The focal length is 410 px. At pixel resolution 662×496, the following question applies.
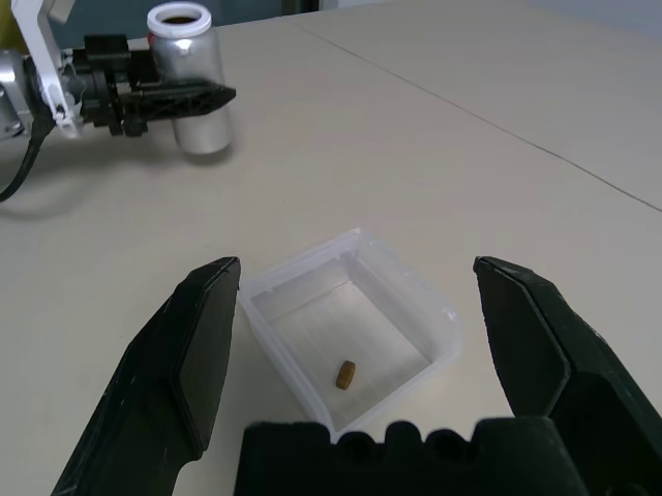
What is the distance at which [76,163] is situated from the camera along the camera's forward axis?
0.410 m

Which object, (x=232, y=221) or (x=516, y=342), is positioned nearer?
(x=516, y=342)

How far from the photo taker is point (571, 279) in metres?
0.320

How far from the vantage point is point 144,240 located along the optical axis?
1.096ft

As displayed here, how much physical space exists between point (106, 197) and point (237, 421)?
0.253 meters

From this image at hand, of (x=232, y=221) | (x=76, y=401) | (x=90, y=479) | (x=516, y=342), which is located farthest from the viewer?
(x=232, y=221)

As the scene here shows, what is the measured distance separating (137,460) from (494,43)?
0.889 meters

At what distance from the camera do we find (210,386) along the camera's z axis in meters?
0.097

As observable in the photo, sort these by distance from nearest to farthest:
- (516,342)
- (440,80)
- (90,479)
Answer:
1. (90,479)
2. (516,342)
3. (440,80)

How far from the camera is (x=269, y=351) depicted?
0.263m

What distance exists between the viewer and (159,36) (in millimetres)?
305

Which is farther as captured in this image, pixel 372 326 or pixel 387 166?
pixel 387 166

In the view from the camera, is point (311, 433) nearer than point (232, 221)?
Yes

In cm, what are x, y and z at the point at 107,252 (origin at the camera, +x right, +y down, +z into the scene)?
(-17.3, 0.4, 32.2)

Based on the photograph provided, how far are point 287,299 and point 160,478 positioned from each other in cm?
21.5

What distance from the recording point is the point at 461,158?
447mm

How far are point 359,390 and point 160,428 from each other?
186 mm

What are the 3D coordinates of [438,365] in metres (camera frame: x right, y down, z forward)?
(0.072, 0.075, 0.258)

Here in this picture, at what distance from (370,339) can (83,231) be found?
0.252 m

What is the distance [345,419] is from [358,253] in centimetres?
12.8

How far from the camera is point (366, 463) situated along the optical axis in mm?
60

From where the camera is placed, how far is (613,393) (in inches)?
2.81

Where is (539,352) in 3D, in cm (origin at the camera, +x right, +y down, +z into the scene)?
(4.7, 2.3, 8.8)
